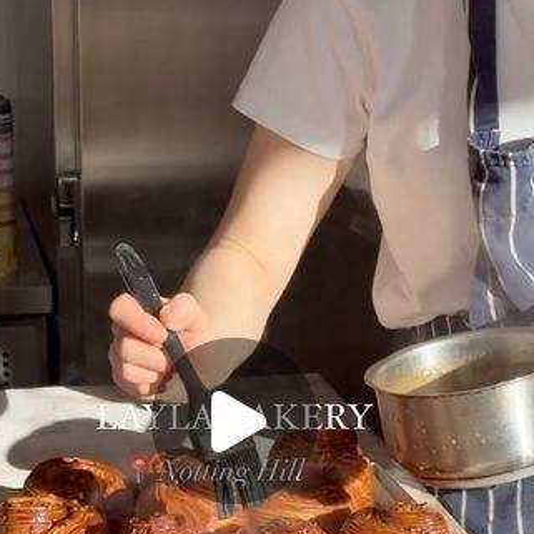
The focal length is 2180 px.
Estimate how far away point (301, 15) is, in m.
1.923
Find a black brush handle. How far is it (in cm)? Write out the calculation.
Position in the image: (153, 306)
Endpoints: (118, 243), (202, 401)
Size in the image = √((202 − 118)² + (401 − 243)²) = 179 px
Actual size ≈ 14.4 cm
Depth = focal length × actual size ÷ size in the image = 2180 × 14.4 ÷ 179 = 175.4 cm
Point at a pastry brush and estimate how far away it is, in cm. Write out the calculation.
Position in the image: (198, 400)
Endpoints: (118, 243), (248, 503)
Size in the image = √((248 − 118)² + (503 − 243)²) = 291 px
Actual size ≈ 24.3 cm
Depth = focal length × actual size ÷ size in the image = 2180 × 24.3 ÷ 291 = 182.0 cm
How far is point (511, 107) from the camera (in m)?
1.882
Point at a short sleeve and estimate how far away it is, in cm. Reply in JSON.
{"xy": [311, 65], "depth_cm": 193.4}
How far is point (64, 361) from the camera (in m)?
2.624
